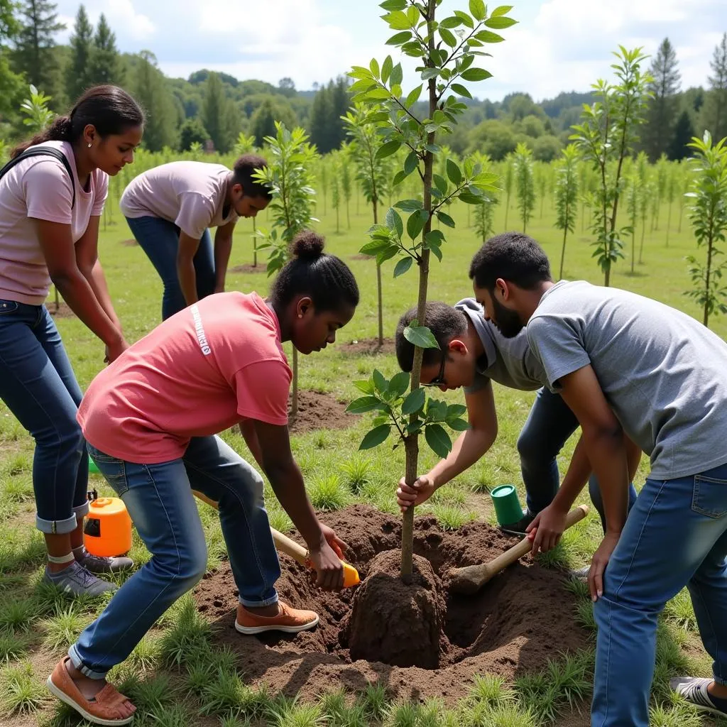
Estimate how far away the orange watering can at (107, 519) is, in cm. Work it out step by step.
Opposite edges: (95, 490), (95, 555)
True size ≈ 34.4 cm
Apparent size = 555 - 490 = 65 px
Focal length ≈ 710 px
Depth = focal length · true size / apparent size = 710 · 34.4 / 65 = 375.8 cm
